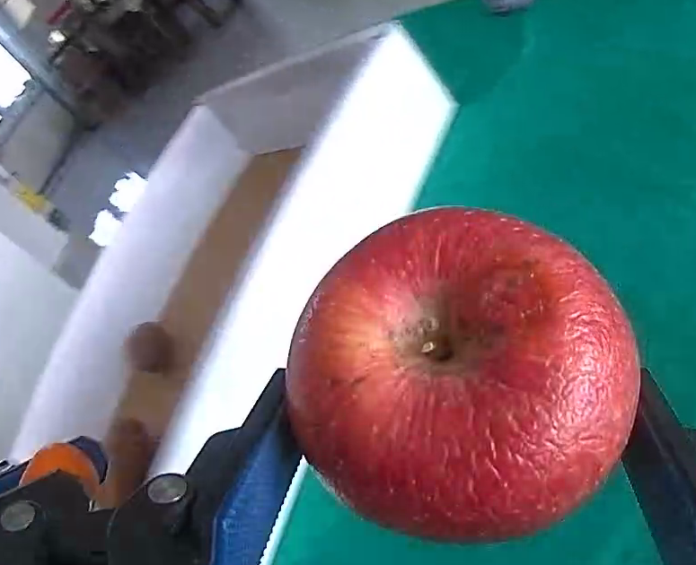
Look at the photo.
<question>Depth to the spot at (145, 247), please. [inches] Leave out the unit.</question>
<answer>23.0</answer>
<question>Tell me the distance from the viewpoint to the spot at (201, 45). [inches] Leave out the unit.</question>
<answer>158.8</answer>
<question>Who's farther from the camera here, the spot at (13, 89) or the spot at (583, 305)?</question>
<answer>spot at (13, 89)</answer>
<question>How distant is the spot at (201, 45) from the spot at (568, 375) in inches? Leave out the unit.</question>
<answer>179.0</answer>
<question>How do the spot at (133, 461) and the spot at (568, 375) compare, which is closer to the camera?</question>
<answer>spot at (568, 375)</answer>
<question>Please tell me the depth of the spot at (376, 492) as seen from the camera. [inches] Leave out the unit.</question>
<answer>3.3</answer>
